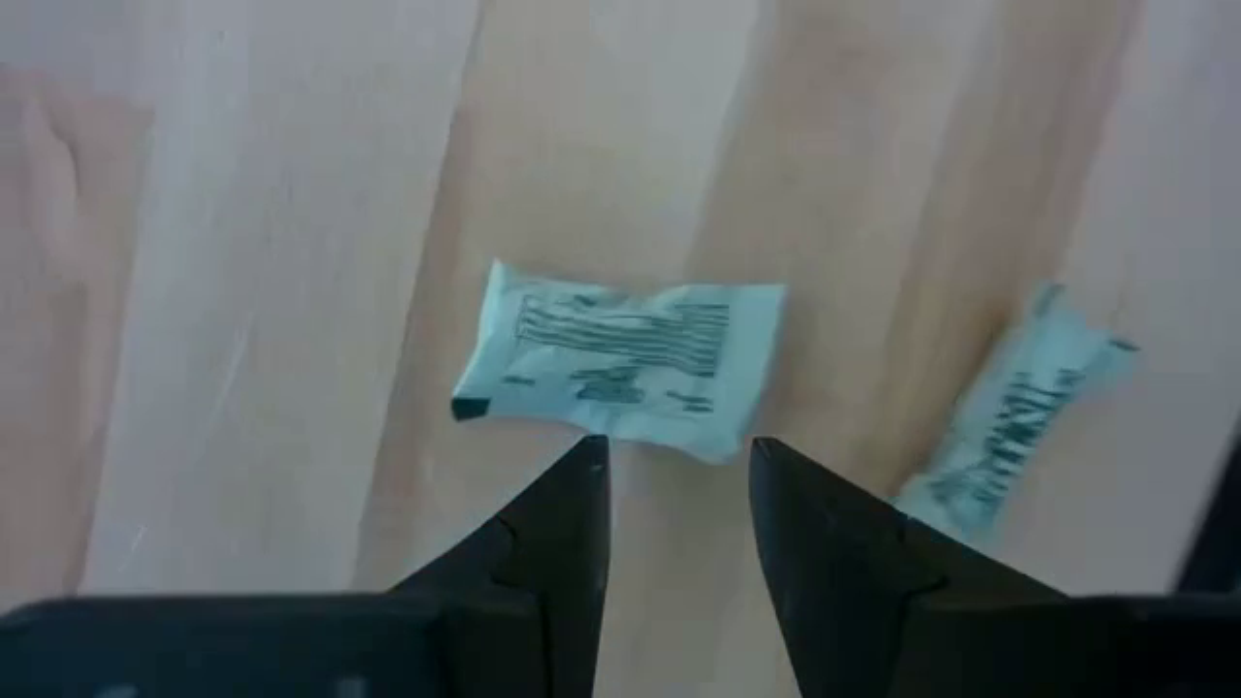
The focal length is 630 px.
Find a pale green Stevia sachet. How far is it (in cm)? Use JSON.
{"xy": [640, 367], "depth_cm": 11.5}
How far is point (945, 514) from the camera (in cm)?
12.6
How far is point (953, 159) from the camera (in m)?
0.121
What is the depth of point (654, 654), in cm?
13.0
